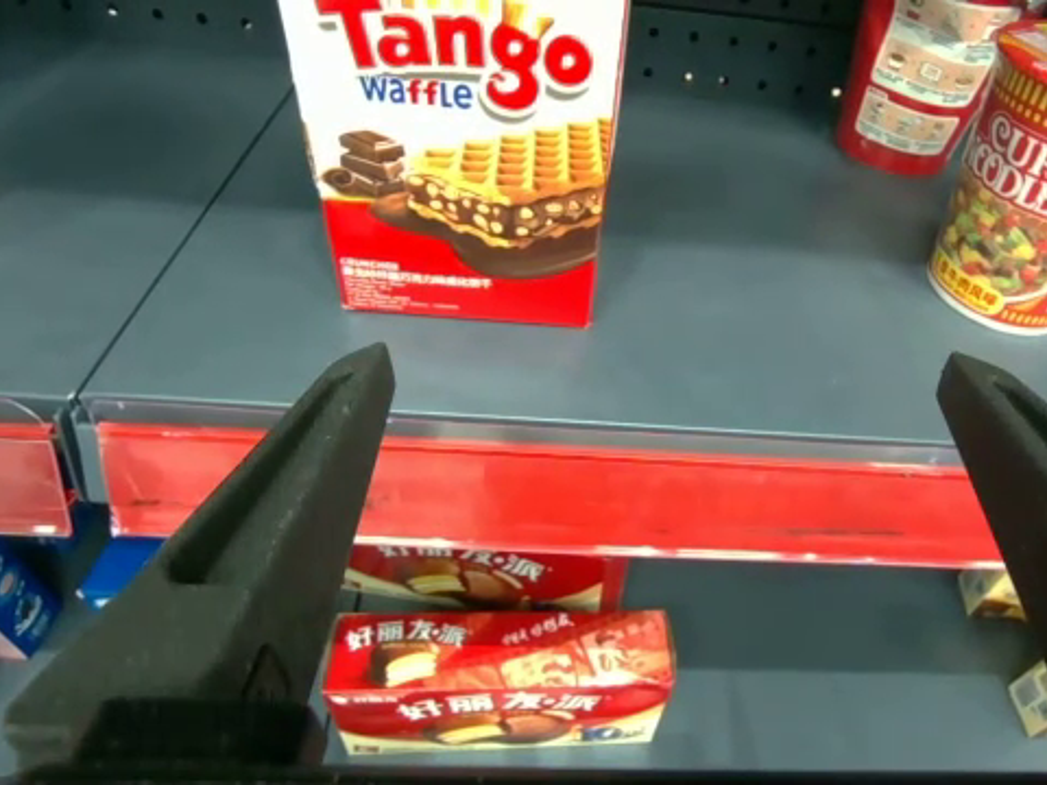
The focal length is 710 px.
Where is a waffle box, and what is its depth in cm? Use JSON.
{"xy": [456, 88], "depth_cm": 23.2}
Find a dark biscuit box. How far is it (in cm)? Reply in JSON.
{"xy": [441, 576], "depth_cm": 59.4}
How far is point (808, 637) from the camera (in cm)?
71.6
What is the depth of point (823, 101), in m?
0.511
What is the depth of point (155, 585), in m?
0.072
